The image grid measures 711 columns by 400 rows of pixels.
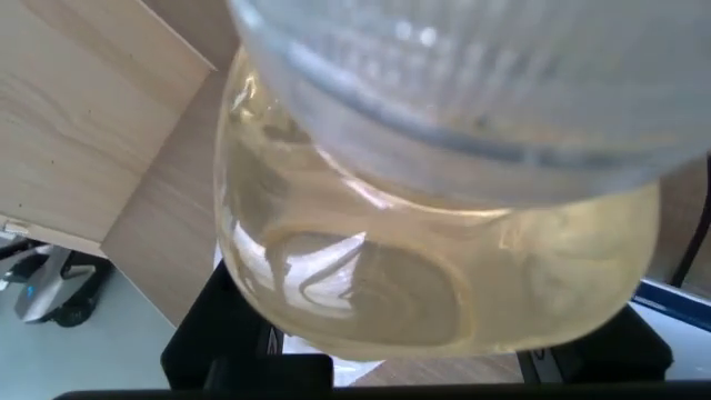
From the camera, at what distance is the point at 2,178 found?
440 millimetres

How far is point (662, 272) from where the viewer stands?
0.23m

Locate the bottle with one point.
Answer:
(446, 222)

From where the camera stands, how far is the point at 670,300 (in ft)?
0.69
